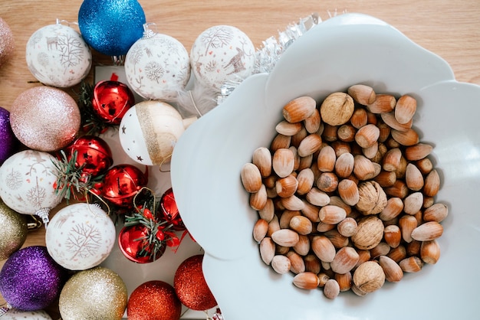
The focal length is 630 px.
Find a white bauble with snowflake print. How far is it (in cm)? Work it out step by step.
Position in the image: (157, 66)
Endpoints: (146, 27), (167, 99)
Apparent size = √((167 - 146)² + (99 - 27)²) = 75 px
Actual size ≈ 6.9 cm
Distance = focal length × actual size / apparent size = 630 × 6.9 / 75 = 58.0 cm
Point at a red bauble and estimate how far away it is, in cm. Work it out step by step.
Position in the image: (193, 285)
Endpoints: (185, 259), (201, 310)
Apparent size = √((201 - 185)² + (310 - 259)²) = 53 px
Actual size ≈ 4.9 cm
Distance = focal length × actual size / apparent size = 630 × 4.9 / 53 = 58.2 cm
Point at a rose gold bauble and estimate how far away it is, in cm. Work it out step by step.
Position in the image: (45, 119)
Endpoints: (10, 111), (79, 126)
Apparent size = √((79 - 10)² + (126 - 111)²) = 71 px
Actual size ≈ 6.5 cm
Distance = focal length × actual size / apparent size = 630 × 6.5 / 71 = 57.7 cm
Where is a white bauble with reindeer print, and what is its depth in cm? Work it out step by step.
Position in the image: (221, 56)
Endpoints: (192, 70), (251, 42)
Apparent size = √((251 - 192)² + (70 - 42)²) = 65 px
Actual size ≈ 5.8 cm
Distance = focal length × actual size / apparent size = 630 × 5.8 / 65 = 56.2 cm
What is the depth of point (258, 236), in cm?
54.1
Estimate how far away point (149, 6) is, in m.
0.634
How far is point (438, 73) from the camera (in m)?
0.522
